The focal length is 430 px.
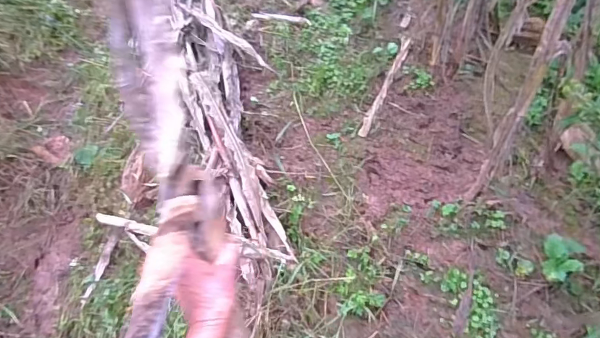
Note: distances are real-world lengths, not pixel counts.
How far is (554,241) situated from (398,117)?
0.58 m

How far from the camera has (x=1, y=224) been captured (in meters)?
1.59

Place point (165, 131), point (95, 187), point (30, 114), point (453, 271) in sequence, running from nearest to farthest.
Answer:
1. point (165, 131)
2. point (453, 271)
3. point (95, 187)
4. point (30, 114)

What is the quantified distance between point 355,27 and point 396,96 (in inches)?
13.69

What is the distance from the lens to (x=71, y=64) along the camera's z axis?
2.08m

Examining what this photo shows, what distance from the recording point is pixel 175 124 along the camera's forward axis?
469mm

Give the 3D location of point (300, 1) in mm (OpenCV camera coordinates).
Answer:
(1, -673, 1719)

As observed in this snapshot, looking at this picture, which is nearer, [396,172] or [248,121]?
[396,172]

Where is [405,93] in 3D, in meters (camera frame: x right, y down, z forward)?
(0.352, -0.250, 1.431)

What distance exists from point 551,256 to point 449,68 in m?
0.66

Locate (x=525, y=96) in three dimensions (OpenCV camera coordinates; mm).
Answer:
(479, -155, 914)

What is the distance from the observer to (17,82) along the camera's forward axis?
1.91 meters

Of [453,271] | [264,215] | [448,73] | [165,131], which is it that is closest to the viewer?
[165,131]

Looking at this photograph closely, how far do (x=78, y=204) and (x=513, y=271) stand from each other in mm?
1502

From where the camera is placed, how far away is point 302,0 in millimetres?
1719

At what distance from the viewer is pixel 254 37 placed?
1639mm

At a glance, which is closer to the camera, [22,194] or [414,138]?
[414,138]

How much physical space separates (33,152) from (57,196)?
22.6cm

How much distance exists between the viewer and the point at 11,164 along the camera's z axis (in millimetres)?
1670

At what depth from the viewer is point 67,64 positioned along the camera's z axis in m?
2.07

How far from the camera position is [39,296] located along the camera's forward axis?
1501 mm

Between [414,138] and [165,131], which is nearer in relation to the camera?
[165,131]

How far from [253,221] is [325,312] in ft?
1.09
